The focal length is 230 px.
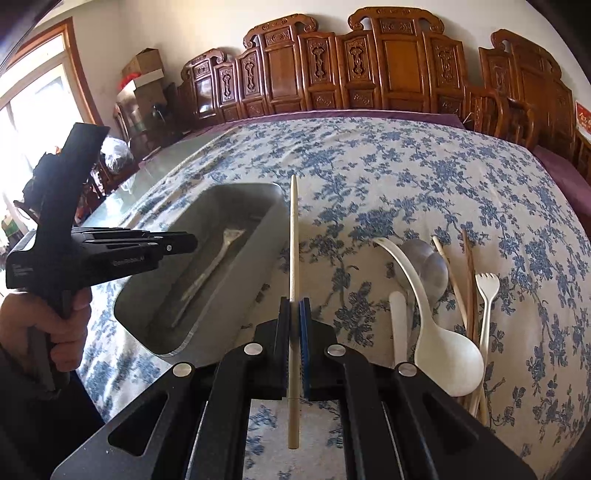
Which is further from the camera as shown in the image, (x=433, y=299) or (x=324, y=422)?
(x=433, y=299)

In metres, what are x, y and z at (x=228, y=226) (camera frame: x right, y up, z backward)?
(-0.089, 0.031, -0.299)

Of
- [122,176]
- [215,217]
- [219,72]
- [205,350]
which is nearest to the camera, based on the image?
[205,350]

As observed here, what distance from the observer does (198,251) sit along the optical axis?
27.7 centimetres

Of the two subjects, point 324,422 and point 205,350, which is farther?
point 205,350

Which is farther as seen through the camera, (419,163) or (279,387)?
(419,163)

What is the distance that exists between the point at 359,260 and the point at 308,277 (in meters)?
0.05

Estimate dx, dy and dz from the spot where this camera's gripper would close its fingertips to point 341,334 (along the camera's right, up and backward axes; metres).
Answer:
(0.036, -0.032, -0.042)

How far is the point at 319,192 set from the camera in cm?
31.4

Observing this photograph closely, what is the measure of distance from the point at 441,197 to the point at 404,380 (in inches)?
11.00

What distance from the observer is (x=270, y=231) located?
21.7cm

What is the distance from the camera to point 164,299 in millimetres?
233

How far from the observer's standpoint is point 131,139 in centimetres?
130.5

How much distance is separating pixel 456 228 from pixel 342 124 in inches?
16.76

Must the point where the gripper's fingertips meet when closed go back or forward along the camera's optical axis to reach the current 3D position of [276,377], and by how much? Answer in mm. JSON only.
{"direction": "back", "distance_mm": 60}

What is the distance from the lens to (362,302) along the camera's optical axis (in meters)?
0.19

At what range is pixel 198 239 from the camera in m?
0.28

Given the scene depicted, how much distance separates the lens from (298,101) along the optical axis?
1156 millimetres

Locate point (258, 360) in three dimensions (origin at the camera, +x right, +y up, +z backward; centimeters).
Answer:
(-1.3, -4.0, -7.4)

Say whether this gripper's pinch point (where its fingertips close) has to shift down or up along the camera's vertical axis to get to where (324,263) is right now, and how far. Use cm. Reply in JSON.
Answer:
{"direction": "up", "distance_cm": 2.2}

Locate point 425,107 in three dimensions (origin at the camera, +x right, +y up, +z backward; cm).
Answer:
(67.0, 72.5, -85.2)

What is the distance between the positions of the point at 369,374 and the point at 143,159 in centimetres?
183.5

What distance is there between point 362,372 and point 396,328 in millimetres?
116

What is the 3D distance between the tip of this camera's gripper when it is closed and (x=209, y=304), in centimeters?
6.4

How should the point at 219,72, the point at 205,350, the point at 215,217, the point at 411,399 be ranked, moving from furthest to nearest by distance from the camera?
the point at 219,72 > the point at 215,217 > the point at 205,350 > the point at 411,399

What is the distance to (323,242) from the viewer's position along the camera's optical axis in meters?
0.25

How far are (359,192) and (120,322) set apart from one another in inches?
12.85
